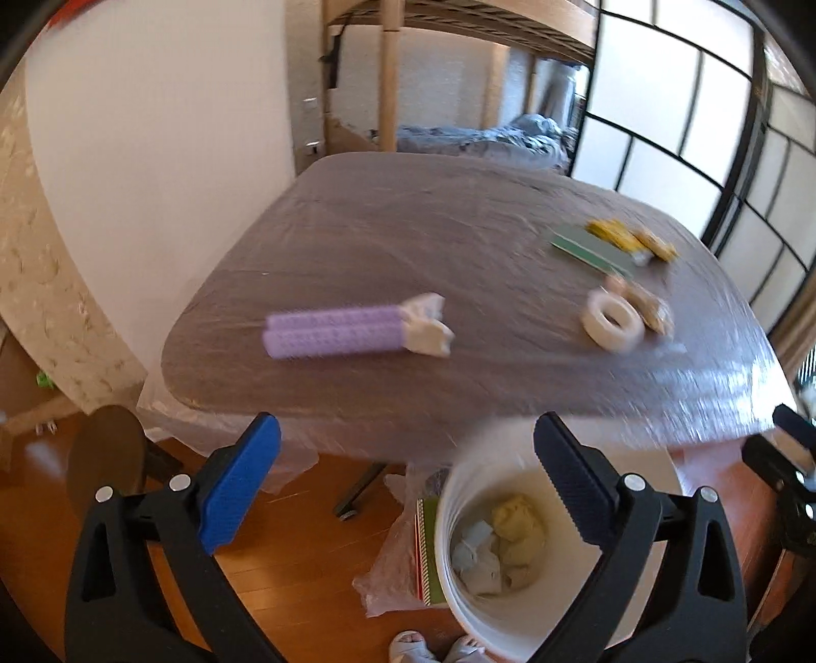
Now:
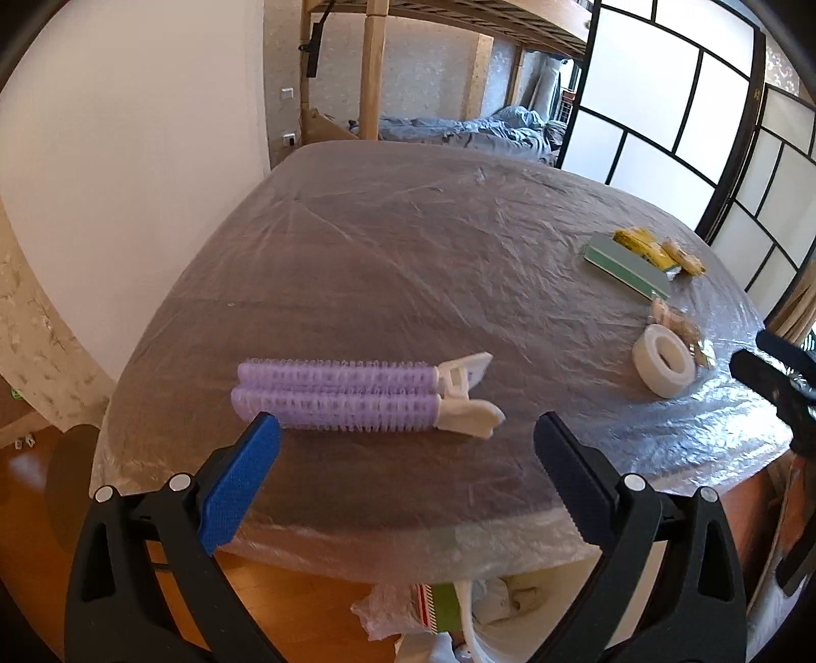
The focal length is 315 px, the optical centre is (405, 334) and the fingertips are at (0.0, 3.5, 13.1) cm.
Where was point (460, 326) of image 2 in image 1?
[430, 287]
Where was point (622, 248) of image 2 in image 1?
[592, 236]
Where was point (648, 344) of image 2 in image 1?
[592, 305]
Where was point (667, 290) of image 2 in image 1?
[631, 269]
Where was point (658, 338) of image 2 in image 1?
[605, 301]
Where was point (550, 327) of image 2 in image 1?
[505, 291]
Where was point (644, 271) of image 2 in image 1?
[608, 253]
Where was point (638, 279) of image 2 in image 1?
[599, 259]
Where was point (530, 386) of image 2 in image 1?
[481, 329]
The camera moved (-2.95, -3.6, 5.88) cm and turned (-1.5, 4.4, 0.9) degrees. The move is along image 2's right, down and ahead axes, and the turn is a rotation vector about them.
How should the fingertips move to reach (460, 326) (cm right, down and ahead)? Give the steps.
Match in image 1: (430, 287)
Lens distortion: small
Without the rotation = (430, 287) rotated by (1.5, -4.4, -0.9) degrees = (405, 278)
Parallax in x = 405 − 460 = -55 px
Pixels from centre = 405 − 405 = 0 px
Depth = (focal length × move right − pixels from centre × move ahead) / parallax = (315 × (-2.95) − 0 × 5.88) / (-55) = (-929.25 − 0) / (-55) = -929.25 / (-55) = 16.9 cm
Right of the camera = (x − centre x) × depth / focal length = (460 − 405) × 16.9 / 315 = 3.0 cm
Down from the camera = (y − centre y) × depth / focal length = (326 − 334) × 16.9 / 315 = -0.4 cm
From the fingertips = (right, down, depth) − fingertips = (3.0, -0.4, 16.9) − (0.0, 3.5, 13.1) = (3.0, -3.9, 3.8) cm
Between the fingers? no
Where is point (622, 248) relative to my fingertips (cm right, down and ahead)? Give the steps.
Match in image 1: (592, 236)
Lens distortion: too large to triangulate
Estimated depth ≈ 23.0 cm
Right of the camera ≈ 20.0 cm
Down from the camera ≈ -7.9 cm
From the fingertips = (right, down, depth) − fingertips = (20.0, -7.9, 23.0) − (0.0, 3.5, 13.1) = (20.0, -11.4, 9.9) cm
Between the fingers? no
